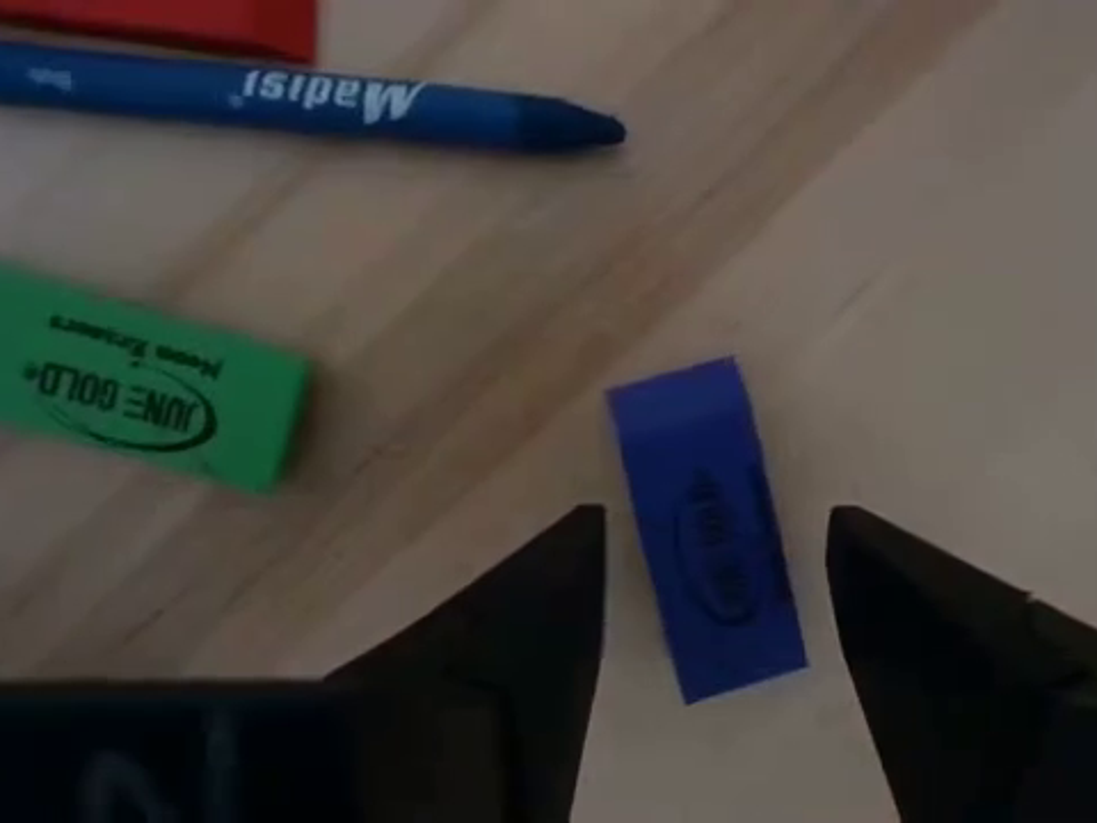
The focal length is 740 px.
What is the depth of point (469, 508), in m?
0.113
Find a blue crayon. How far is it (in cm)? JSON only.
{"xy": [211, 92], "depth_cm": 9.7}
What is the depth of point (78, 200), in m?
0.101
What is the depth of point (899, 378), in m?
0.119
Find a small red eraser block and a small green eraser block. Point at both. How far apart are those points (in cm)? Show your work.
Small red eraser block: at (252, 37), depth ≈ 9.8 cm
Small green eraser block: at (65, 364), depth ≈ 9.9 cm
Difference in the image plane ≈ 5.1 cm
Depth difference = 9.9 - 9.8 = 0.1 cm
Total distance = √(difference in the image plane² + depth difference²) = √(5.1² + 0.1²) = 5.1 cm
